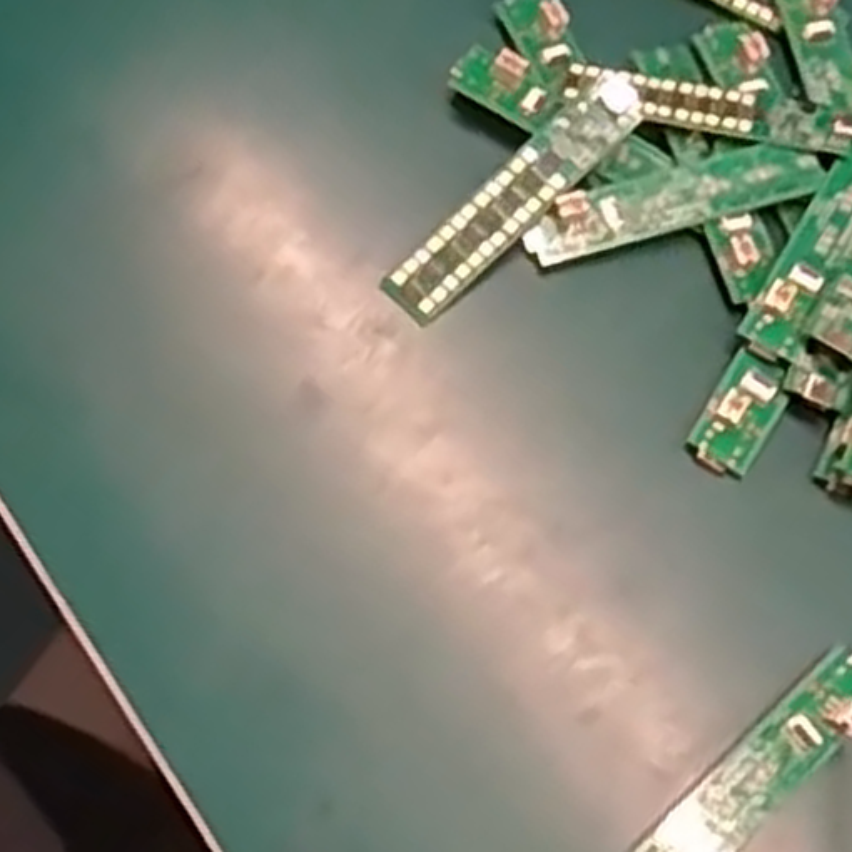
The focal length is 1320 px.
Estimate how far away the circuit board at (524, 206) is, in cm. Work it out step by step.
Endpoints: (402, 305), (634, 83)
True size ≈ 8.9 cm
Size in pixels = sqrt((634 - 402)^2 + (305 - 83)^2) = 321 px
Distance from the camera = focal length * true size / size in pixels = 1320 * 8.9 / 321 = 36.6 cm
